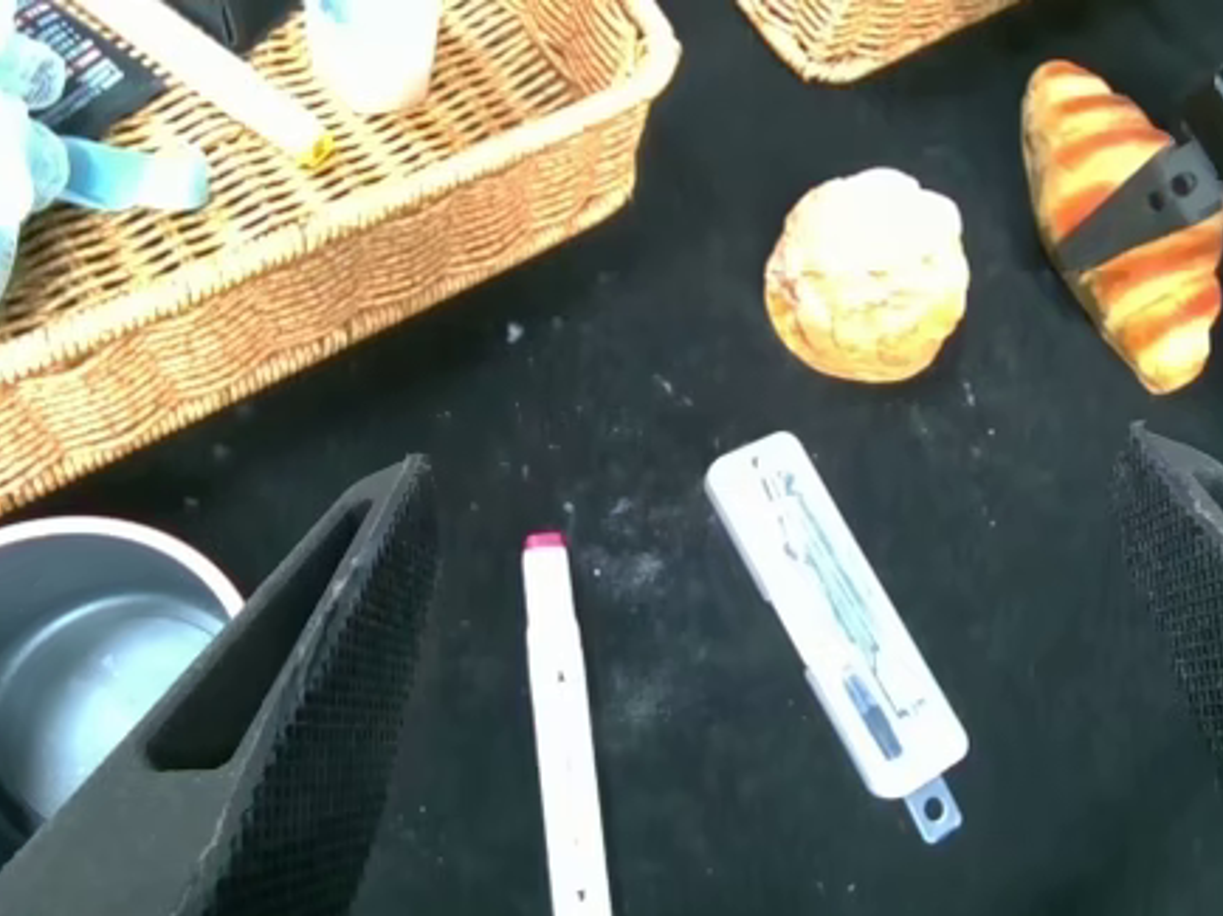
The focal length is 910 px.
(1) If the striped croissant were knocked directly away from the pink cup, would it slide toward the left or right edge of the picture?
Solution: right
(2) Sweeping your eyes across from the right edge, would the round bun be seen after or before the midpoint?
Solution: before
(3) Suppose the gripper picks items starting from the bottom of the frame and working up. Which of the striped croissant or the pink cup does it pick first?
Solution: the pink cup
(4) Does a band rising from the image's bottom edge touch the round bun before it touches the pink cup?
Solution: no
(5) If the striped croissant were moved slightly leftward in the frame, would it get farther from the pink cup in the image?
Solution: no
